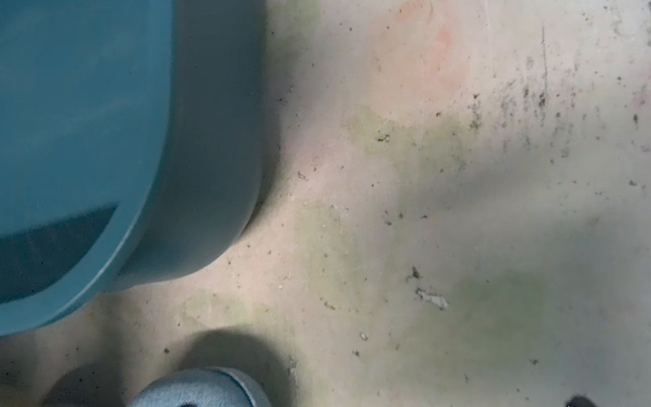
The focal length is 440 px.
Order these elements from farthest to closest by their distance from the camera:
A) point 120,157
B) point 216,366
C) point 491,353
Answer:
point 120,157
point 216,366
point 491,353

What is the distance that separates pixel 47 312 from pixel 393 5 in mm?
146

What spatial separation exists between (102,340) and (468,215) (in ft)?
0.558

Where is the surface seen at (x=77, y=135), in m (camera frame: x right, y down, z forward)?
(-0.125, -0.033, 0.236)

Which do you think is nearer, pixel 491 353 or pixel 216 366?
pixel 491 353

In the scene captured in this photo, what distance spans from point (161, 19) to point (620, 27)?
14.1 cm

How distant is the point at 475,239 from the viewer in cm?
14.5

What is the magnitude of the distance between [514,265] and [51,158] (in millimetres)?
230

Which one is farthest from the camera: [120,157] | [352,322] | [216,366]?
[120,157]

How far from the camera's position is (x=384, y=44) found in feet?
0.551

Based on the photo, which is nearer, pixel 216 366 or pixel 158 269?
pixel 158 269

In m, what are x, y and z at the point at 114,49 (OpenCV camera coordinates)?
(-0.107, -0.074, 0.232)

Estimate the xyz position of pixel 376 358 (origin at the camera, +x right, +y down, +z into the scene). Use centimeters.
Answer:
(1.9, 5.0, 15.6)

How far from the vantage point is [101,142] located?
22.7cm

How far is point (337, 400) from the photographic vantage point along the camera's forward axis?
0.161m

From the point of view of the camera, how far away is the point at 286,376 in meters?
0.170

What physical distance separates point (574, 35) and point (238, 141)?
118 mm

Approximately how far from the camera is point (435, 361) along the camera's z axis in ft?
0.483

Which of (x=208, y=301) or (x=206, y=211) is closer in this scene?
(x=206, y=211)

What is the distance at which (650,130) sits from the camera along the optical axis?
0.411 feet

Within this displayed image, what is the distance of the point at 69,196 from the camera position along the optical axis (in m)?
0.232

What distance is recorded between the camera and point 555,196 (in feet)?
0.444

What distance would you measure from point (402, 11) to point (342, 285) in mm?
101
